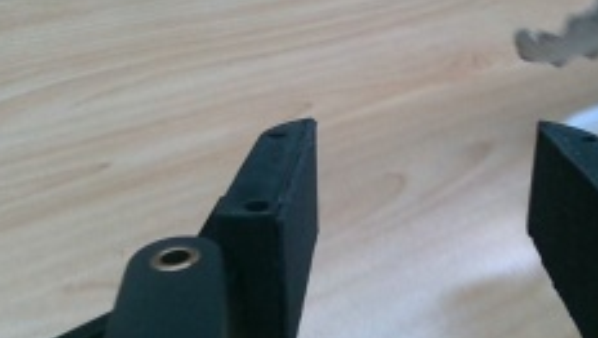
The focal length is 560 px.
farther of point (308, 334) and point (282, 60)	point (282, 60)
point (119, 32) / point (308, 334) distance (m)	0.217
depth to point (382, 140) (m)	0.268
